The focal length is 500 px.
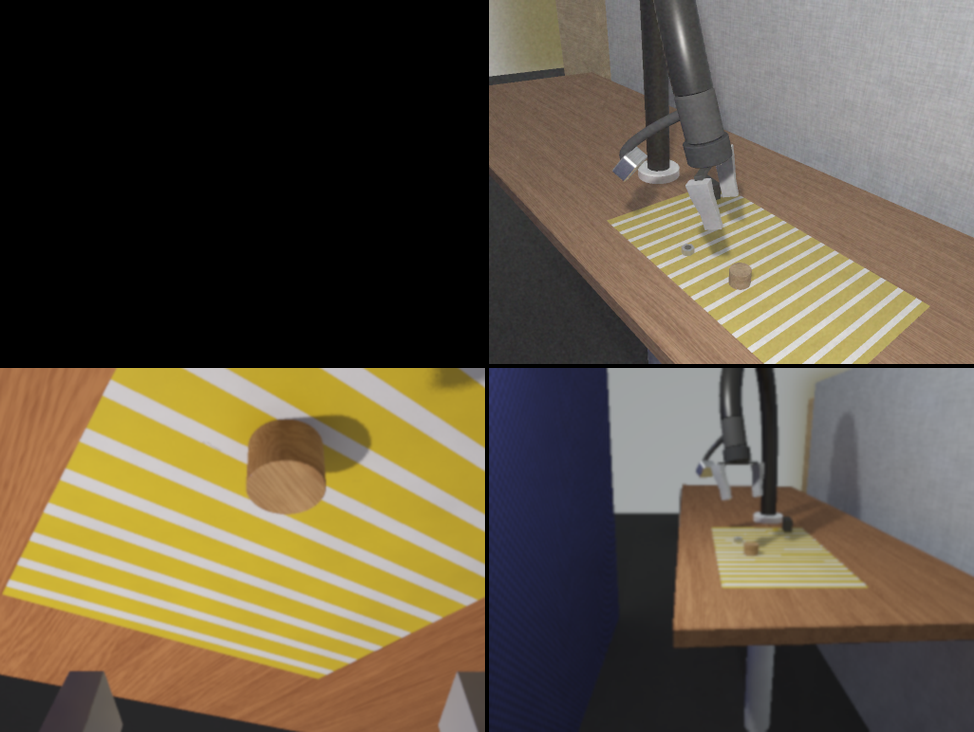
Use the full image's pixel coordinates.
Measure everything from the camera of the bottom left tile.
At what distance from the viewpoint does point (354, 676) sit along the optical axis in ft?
1.44

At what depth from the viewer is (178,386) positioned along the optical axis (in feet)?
0.64

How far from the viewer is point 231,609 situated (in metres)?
0.34

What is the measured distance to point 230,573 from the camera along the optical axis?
0.31 metres

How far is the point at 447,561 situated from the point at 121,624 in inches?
8.95

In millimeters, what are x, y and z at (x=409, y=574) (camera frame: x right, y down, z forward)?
(102, 15, 301)

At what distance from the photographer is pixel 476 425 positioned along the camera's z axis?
204 millimetres

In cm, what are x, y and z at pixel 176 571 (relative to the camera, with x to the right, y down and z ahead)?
(-4.0, 1.3, 30.7)

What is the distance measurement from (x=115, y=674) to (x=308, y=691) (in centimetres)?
17.5

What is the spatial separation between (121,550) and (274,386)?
14.3cm

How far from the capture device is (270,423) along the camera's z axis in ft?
0.68

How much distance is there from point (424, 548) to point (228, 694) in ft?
0.90

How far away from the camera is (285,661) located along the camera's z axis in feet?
1.36

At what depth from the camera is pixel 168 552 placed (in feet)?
0.96
